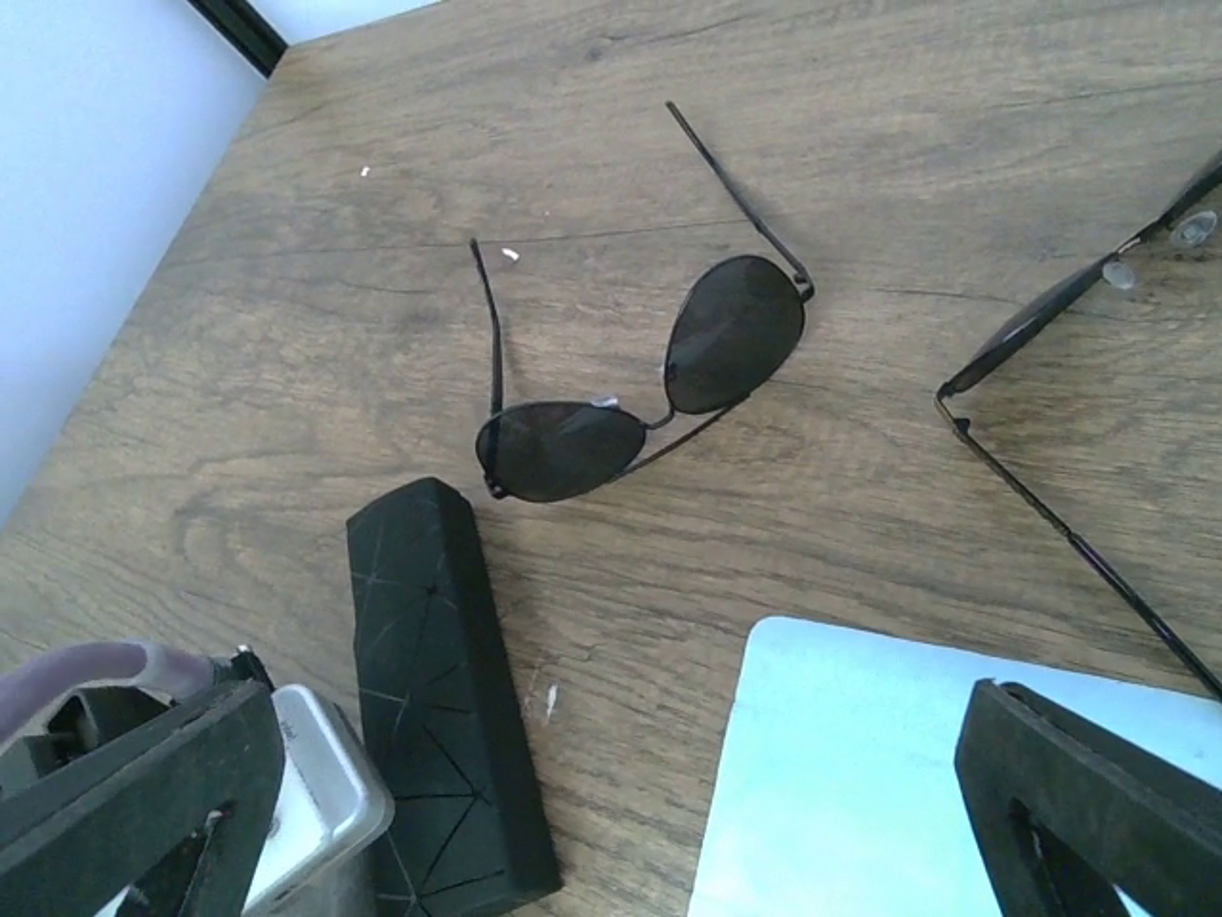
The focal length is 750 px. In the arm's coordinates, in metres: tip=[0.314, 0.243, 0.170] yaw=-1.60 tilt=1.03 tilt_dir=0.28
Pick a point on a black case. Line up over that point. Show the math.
Black case: at (464, 849)
Spot straight below the gripper: (863, 812)
Error right in the picture ≈ -0.117 m
Error up in the picture ≈ -0.009 m
Picture right, in the arm's axes = (cos(yaw), sin(yaw)) = (cos(-1.60), sin(-1.60)) = (-0.029, -1.000)
Picture up, in the arm's axes = (-sin(yaw), cos(yaw)) = (1.000, -0.029)
Move = error right * picture right + error up * picture up = -0.117 * (-0.029, -1.000) + (-0.009) * (1.000, -0.029) = (-0.006, 0.117) m
Target = tip + move = (0.314, 0.243) + (-0.006, 0.117) = (0.308, 0.360) m
Length of the move = sqrt((-0.006)^2 + 0.117^2) = 0.117 m
Lined up already (within 0.02 m)? 0.117 >= 0.02, so no
